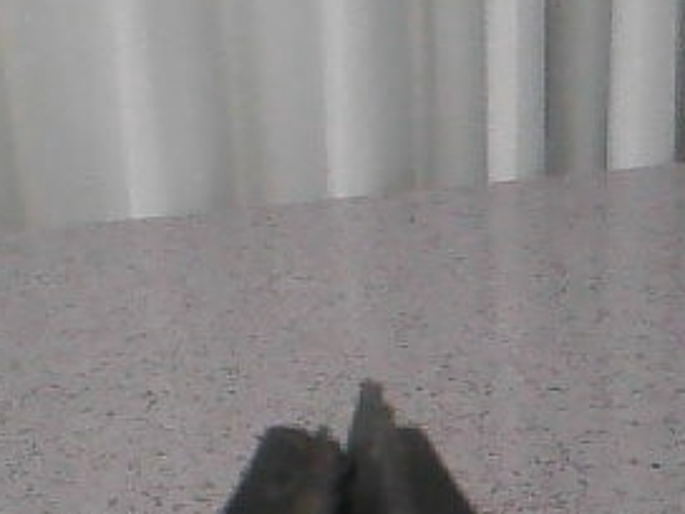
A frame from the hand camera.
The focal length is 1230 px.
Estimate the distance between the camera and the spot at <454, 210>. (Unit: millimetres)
782
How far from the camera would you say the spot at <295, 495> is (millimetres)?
104
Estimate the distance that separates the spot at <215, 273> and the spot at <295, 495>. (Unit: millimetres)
607
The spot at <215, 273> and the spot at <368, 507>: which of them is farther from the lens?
spot at <215, 273>
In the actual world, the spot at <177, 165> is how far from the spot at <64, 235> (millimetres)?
85
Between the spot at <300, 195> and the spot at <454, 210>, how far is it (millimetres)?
111
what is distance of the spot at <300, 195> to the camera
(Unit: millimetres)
830
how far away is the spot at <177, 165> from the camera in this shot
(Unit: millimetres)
802
